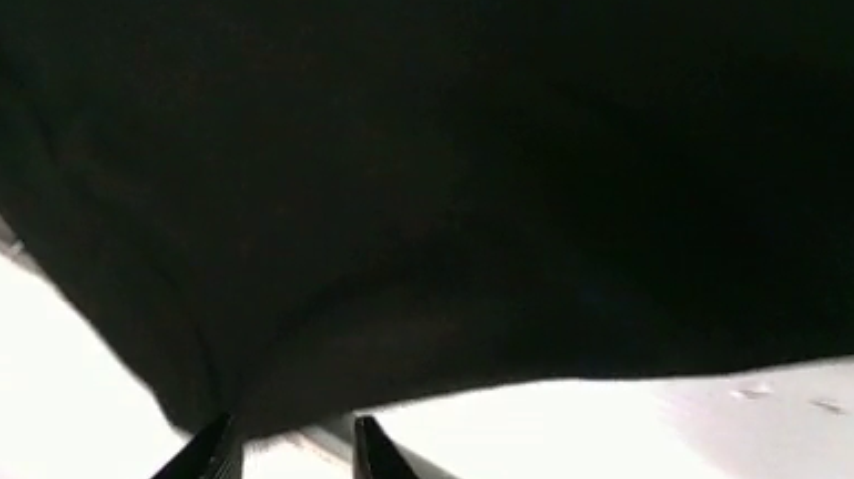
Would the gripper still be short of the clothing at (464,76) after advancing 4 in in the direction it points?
No
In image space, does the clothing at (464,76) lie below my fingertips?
No
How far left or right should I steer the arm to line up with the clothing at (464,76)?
Right: 1.3 in
